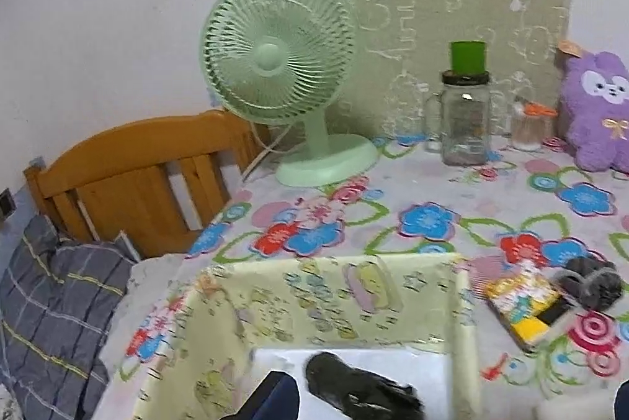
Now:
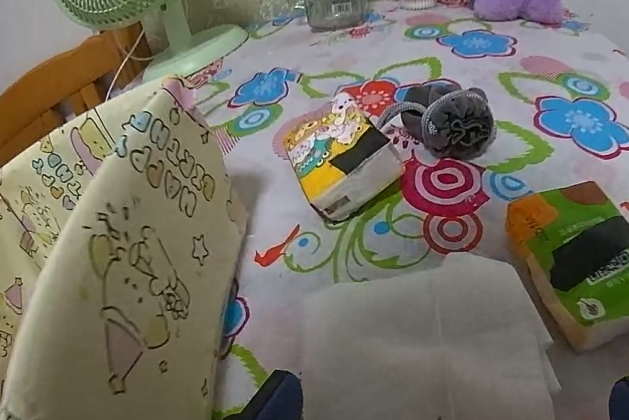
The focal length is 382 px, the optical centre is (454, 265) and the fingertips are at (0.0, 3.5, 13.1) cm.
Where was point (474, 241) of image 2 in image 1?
[617, 369]
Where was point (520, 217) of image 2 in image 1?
out of view
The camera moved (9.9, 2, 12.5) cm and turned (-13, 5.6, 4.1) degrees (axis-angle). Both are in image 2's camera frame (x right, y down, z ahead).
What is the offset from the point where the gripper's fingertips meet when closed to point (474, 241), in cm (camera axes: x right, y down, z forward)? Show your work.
Same point in image 1: (617, 369)
Lens distortion: too large to triangulate
Depth ≈ 18.7 cm
Right of the camera = (x - centre x) × depth / focal length = (474 - 454) × 18.7 / 382 = 1.0 cm
Down from the camera = (y - centre y) × depth / focal length = (241 - 265) × 18.7 / 382 = -1.2 cm
Offset = (right, down, depth) - fingertips = (1.0, -1.2, 18.7) - (0.0, 3.5, 13.1) = (1.0, -4.7, 5.6) cm
Between the fingers? no
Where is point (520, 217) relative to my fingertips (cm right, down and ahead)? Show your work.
Same point in image 1: out of view, so can't triangulate
Depth ≈ 16.7 cm
Right of the camera = (x - centre x) × depth / focal length = (520 - 454) × 16.7 / 382 = 2.9 cm
Down from the camera = (y - centre y) × depth / focal length = (217 - 265) × 16.7 / 382 = -2.1 cm
Offset = (right, down, depth) - fingertips = (2.9, -2.1, 16.7) - (0.0, 3.5, 13.1) = (2.9, -5.6, 3.6) cm
Between the fingers? no
